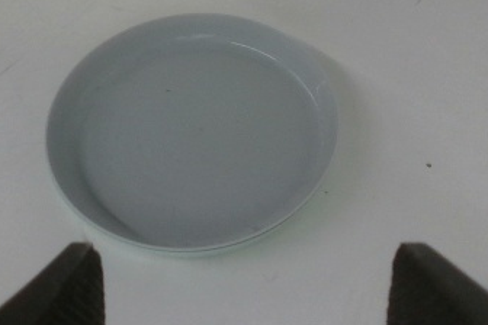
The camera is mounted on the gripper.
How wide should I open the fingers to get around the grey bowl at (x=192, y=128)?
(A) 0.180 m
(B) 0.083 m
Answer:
A
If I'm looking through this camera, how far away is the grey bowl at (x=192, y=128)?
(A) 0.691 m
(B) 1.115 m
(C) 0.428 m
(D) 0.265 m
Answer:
C
